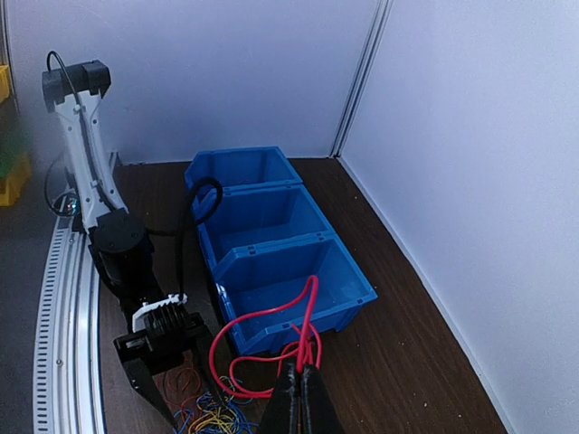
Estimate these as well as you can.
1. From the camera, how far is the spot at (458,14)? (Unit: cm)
Estimated at 52.3 centimetres.
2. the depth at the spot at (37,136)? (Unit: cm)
The spot at (37,136) sits about 62.8 centimetres away.
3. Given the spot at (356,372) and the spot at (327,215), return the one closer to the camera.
Closer: the spot at (356,372)
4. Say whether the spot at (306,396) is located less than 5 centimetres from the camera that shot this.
no
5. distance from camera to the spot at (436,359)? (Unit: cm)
Maybe 54.0 centimetres.
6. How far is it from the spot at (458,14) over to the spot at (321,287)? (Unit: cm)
Close to 68.7 centimetres.
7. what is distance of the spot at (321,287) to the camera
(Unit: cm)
Maybe 62.0 centimetres.
